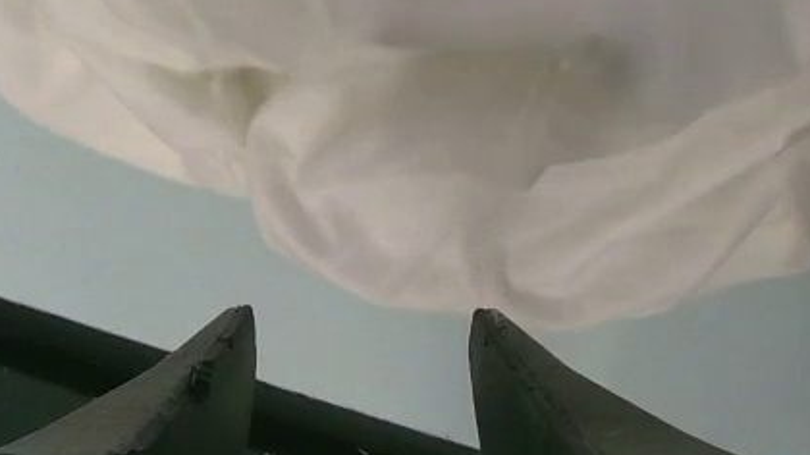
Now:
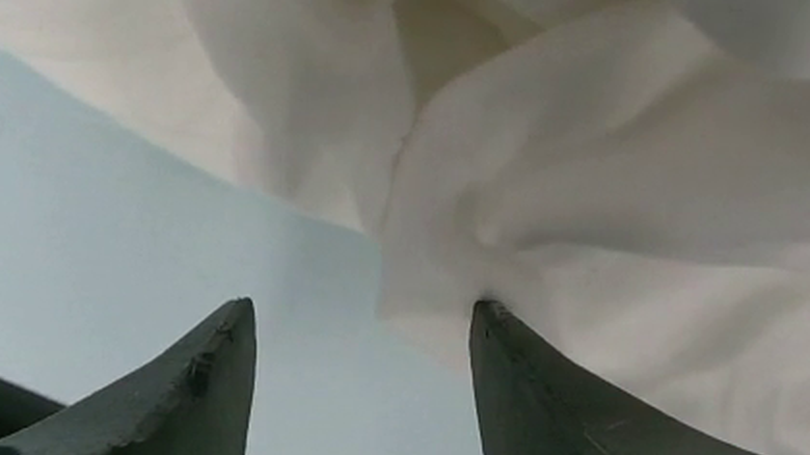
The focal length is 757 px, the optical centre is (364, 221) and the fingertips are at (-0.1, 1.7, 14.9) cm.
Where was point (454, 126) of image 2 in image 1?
[263, 140]
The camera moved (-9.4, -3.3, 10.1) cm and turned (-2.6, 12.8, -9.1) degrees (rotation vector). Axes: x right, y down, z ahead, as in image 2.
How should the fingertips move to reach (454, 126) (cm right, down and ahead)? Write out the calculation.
In image 1: (263, 140)
Lens distortion: small
Corrected for the turn = (263, 140) rotated by (2.6, -12.8, 9.1) degrees = (100, 70)
Shift in x = 100 - 454 = -354 px
Pixels from centre = 100 - 364 = -264 px
Depth = (focal length * move right - pixels from centre * move ahead) / shift = (757 * (-9.4) - (-264) * 10.1) / (-354) = (-7115.8 - (-2666.4)) / (-354) = -4449.4 / (-354) = 12.6 cm
Right of the camera = (x - centre x) * depth / focal length = (454 - 364) * 12.6 / 757 = 1.5 cm
Down from the camera = (y - centre y) * depth / focal length = (126 - 221) * 12.6 / 757 = -1.6 cm
Offset = (right, down, depth) - fingertips = (1.5, -1.6, 12.6) - (-0.1, 1.7, 14.9) = (1.6, -3.3, -2.3) cm
Between the fingers? no
